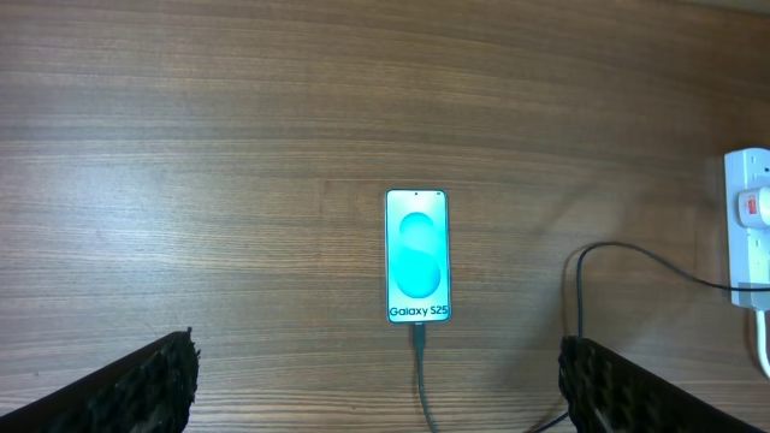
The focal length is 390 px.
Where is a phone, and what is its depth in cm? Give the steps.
Pixel: (418, 282)
Opposite edges: (416, 191), (419, 322)
Size in pixels = √((419 − 416)² + (322 − 191)²) = 131 px
Actual size ≈ 14.4 cm
Depth = focal length × actual size / size in pixels = 390 × 14.4 / 131 = 42.9 cm
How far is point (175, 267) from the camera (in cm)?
39.6
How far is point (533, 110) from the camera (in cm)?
48.5
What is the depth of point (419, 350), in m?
0.43
